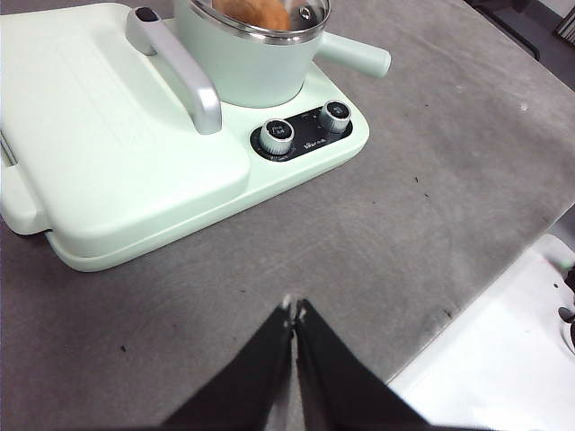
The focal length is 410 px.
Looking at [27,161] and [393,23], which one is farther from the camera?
[393,23]

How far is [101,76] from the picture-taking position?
36.2 centimetres

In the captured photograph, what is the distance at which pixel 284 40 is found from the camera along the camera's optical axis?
1.243 feet

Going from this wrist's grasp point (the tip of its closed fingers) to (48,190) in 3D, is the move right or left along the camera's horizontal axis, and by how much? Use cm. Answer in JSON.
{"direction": "left", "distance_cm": 17.6}

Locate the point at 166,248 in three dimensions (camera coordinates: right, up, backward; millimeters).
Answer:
(-122, -31, -389)

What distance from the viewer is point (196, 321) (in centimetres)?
35.9

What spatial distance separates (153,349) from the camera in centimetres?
33.7

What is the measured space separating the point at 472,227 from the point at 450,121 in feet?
0.65

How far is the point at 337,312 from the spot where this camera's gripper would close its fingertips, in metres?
0.29

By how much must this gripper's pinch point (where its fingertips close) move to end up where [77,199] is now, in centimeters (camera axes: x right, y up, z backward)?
(-15.6, 4.1, -17.1)

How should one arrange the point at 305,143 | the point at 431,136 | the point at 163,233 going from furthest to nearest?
1. the point at 431,136
2. the point at 305,143
3. the point at 163,233

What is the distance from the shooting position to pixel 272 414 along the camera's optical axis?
0.09 meters

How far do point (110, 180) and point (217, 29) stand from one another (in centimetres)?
16.9

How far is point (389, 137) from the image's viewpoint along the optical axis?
1.876 ft

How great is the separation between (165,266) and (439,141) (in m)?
0.43

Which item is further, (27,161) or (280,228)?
(280,228)

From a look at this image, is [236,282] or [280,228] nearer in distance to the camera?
[236,282]

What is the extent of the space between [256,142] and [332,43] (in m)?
0.14

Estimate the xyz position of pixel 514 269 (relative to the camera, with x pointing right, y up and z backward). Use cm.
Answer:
(27.2, -6.7, -50.8)

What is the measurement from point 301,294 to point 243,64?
0.23m

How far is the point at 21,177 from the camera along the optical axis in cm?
30.0

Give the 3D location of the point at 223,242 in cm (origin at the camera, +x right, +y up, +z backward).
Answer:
(-7.1, -2.7, -40.8)

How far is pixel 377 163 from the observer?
1.758 ft

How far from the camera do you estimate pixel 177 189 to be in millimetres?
321

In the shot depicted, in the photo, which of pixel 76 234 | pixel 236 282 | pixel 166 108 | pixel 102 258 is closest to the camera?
pixel 76 234

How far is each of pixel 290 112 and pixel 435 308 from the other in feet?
0.87

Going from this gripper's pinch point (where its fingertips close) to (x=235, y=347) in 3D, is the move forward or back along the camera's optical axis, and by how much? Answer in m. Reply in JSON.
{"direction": "forward", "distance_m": 0.233}
